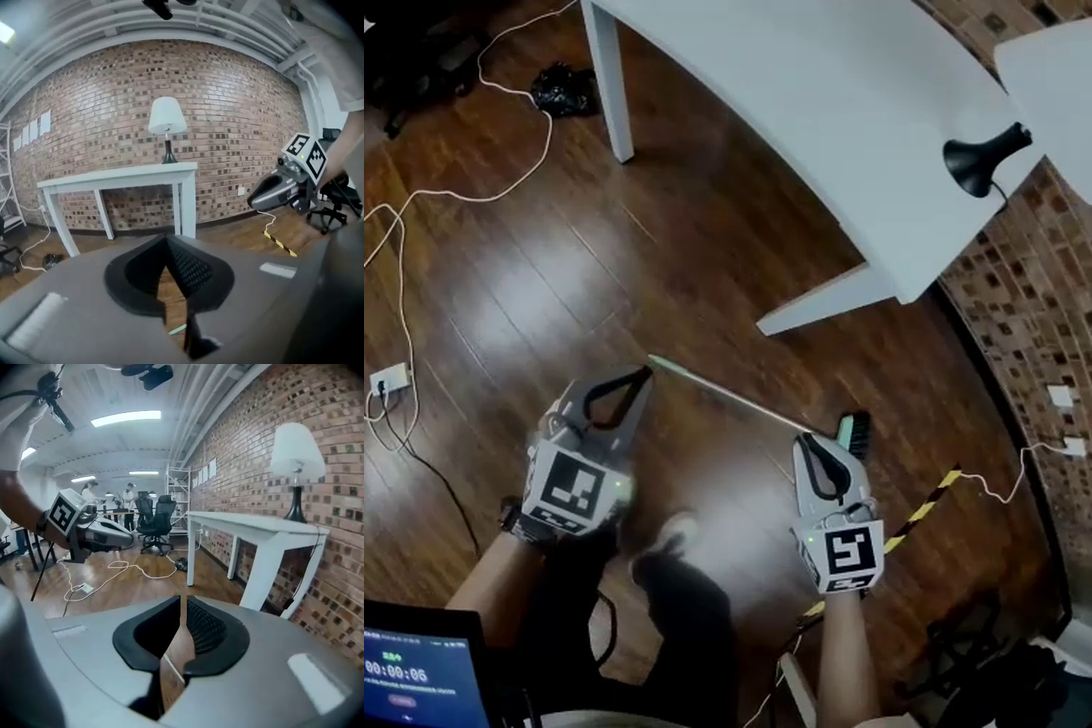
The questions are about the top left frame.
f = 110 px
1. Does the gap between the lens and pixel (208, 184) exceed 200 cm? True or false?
false
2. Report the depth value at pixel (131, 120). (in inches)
33.0 in
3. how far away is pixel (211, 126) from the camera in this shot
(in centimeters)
100.9 cm
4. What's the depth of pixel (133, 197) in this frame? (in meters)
0.966 m
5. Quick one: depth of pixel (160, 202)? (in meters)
1.033 m
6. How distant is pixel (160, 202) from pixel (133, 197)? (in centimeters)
27.4 cm
